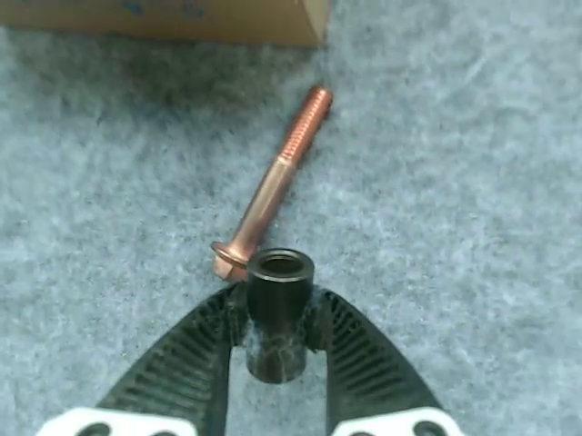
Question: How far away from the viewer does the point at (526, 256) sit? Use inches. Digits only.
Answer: 5.3

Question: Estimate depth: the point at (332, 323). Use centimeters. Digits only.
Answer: 10.8

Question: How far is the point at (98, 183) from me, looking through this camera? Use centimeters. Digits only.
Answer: 17.6

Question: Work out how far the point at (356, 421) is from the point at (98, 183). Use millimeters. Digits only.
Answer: 148

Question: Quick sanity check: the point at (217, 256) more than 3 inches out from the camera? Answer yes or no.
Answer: Yes.

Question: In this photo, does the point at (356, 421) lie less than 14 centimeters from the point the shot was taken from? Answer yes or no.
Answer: Yes.

